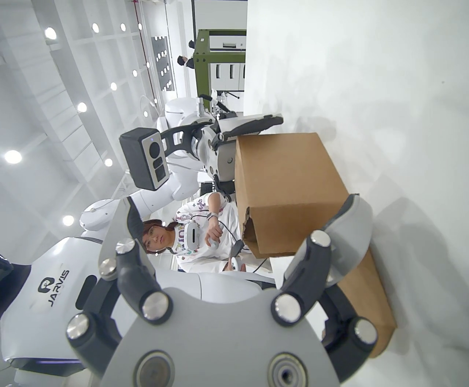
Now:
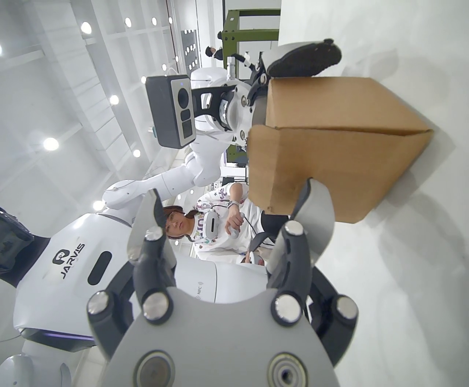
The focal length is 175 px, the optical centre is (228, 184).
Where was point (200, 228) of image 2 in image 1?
[182, 239]
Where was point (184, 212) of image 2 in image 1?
[164, 225]
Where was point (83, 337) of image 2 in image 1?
[74, 361]
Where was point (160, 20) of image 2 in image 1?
[129, 26]
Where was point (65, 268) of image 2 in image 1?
[52, 296]
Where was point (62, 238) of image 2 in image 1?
[44, 266]
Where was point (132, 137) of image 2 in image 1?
[102, 145]
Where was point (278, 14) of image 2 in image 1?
[244, 34]
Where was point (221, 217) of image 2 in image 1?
[201, 227]
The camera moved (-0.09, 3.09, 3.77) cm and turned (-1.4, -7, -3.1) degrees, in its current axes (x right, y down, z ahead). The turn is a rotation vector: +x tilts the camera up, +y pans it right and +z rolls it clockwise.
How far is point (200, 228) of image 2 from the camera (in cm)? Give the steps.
In image 1: (182, 239)
Lens distortion: small
Without the rotation = (182, 239) rotated by (1.4, 7, 3.1) degrees = (202, 231)
Shift in y = 231 - 228 = 3 px, too small to triangulate
Depth ~ 103.2 cm
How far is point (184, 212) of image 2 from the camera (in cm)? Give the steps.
In image 1: (164, 225)
Lens distortion: small
Without the rotation = (164, 225) rotated by (1.4, 7, 3.1) degrees = (186, 216)
Shift in y = 216 - 212 = 4 px, too small to triangulate
Depth ~ 110.3 cm
